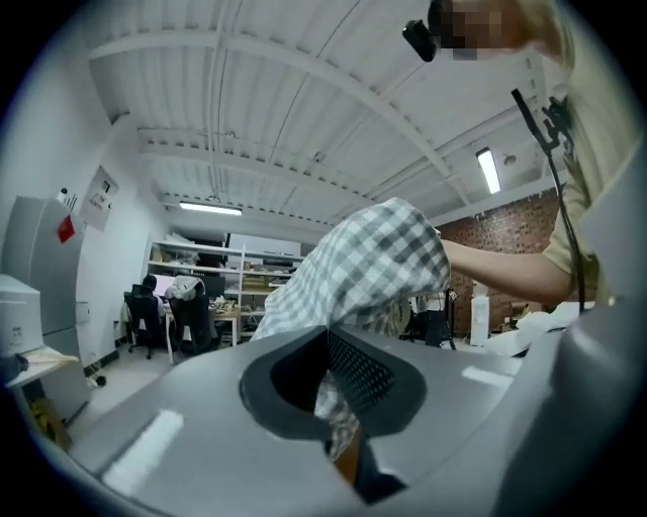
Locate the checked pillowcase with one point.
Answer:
(380,262)

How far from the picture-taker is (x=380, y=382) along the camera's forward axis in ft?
0.226
